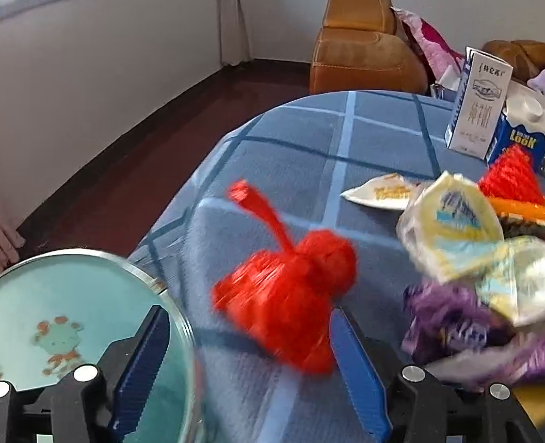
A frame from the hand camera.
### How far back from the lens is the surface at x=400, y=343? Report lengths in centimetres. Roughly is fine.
16 centimetres

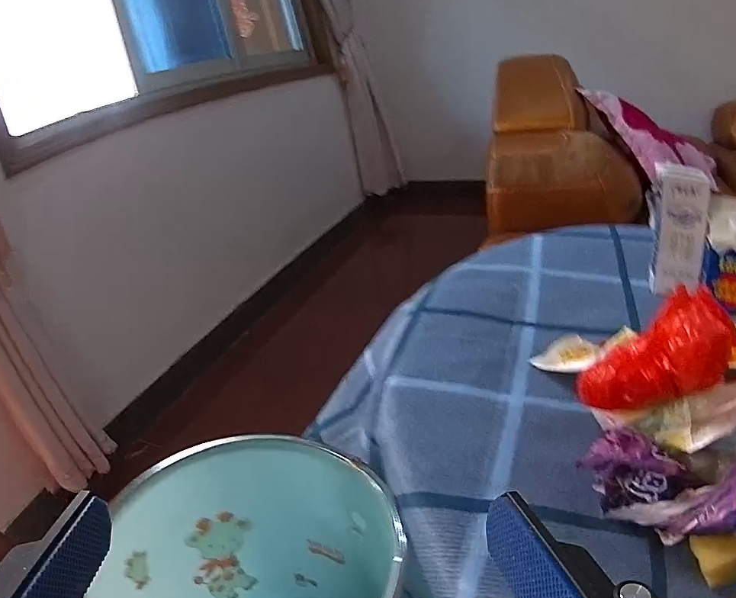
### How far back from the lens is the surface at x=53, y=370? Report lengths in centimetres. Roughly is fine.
89 centimetres

